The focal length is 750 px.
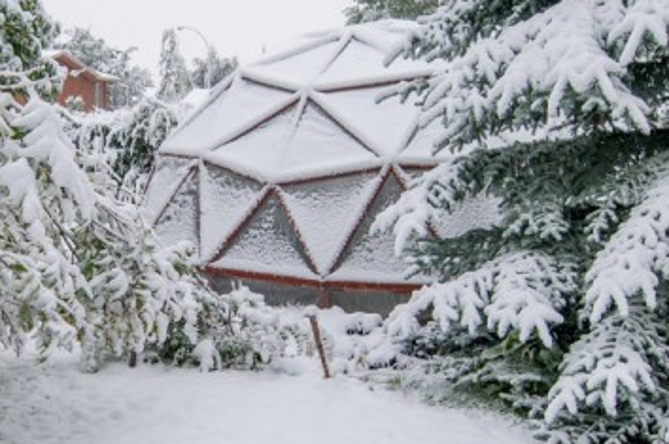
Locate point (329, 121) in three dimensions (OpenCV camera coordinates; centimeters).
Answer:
(-9, -151, 1161)

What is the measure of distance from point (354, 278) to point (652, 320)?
182 inches

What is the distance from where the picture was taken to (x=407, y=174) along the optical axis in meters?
10.8

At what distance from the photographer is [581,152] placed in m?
7.12

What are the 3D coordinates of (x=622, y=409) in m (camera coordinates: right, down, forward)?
(2.45, 1.61, 6.68)

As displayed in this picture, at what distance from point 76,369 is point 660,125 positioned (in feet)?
22.0

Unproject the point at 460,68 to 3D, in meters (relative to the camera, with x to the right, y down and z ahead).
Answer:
(1.02, -1.25, 6.45)

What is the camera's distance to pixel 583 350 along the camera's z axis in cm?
635

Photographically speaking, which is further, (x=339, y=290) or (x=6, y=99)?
(x=339, y=290)

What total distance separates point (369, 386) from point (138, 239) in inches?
120

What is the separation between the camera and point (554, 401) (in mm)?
6051

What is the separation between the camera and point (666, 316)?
6817 mm

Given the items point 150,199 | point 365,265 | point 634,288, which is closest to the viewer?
point 634,288

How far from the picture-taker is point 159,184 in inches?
510

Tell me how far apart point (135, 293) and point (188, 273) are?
1.78m

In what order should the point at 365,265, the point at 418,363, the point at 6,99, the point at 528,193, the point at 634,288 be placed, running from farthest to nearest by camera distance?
the point at 365,265 → the point at 418,363 → the point at 528,193 → the point at 634,288 → the point at 6,99

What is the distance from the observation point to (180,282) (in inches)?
303

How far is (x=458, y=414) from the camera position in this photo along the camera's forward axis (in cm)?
733

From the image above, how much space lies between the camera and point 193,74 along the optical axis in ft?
117

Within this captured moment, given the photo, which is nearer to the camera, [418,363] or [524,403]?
[524,403]

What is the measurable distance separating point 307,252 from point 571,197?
15.3 ft

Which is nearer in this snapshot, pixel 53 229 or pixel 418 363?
pixel 53 229

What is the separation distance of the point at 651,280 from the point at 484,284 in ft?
4.68
